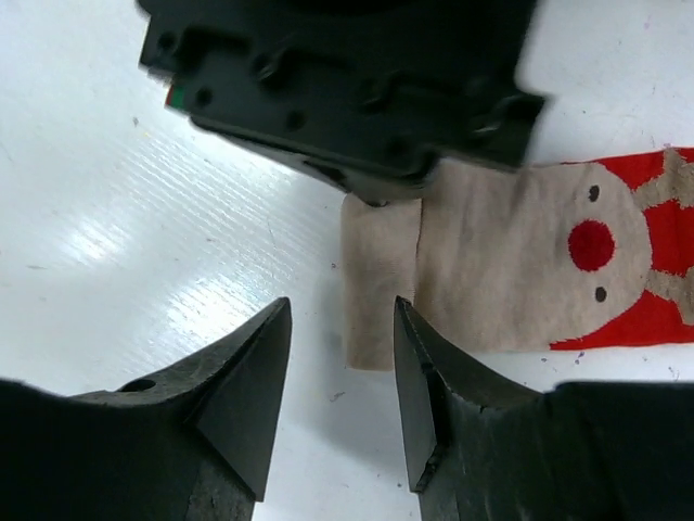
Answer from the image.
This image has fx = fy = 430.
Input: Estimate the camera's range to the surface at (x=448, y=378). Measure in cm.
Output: 8.1cm.
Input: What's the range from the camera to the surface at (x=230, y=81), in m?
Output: 0.083m.
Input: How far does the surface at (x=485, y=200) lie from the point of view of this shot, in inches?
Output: 7.0in.
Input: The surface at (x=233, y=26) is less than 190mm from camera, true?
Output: Yes.
